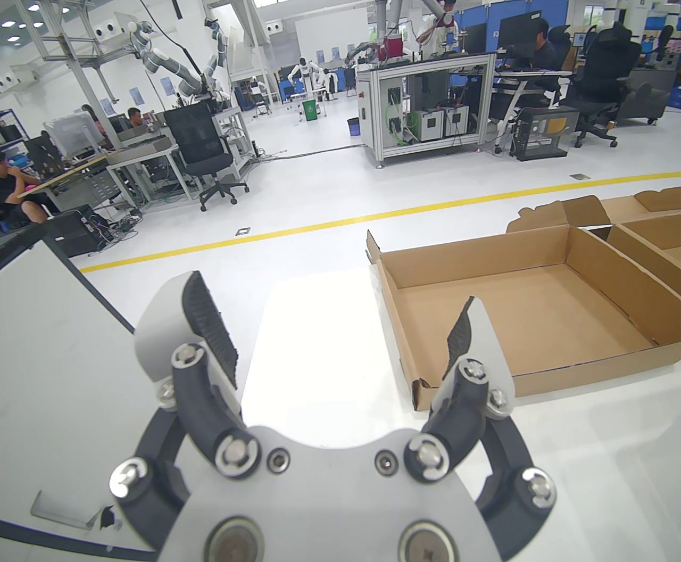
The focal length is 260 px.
distance camera the point at column 71, row 298 Answer: 0.43 m.
distance camera the point at column 86, row 494 Answer: 0.38 m.
distance camera the point at column 552, row 175 Answer: 2.16 m.
distance camera the point at column 300, row 42 Answer: 5.18 m.
distance camera the point at column 158, row 448 Answer: 0.07 m.
distance camera the point at column 384, row 209 Answer: 2.20 m.
